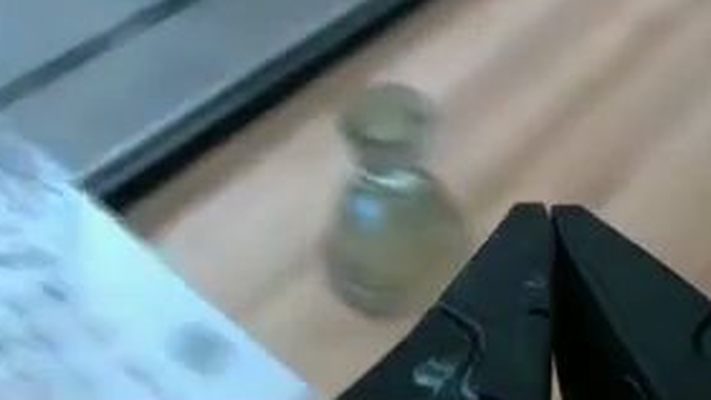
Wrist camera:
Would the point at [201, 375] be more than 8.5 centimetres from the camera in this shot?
yes
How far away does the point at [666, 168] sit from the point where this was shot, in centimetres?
42.4 centimetres
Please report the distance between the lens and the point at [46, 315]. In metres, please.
0.209 metres
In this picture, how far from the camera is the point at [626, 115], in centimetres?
45.4 centimetres
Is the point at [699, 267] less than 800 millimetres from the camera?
yes
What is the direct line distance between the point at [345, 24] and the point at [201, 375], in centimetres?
35.9 centimetres
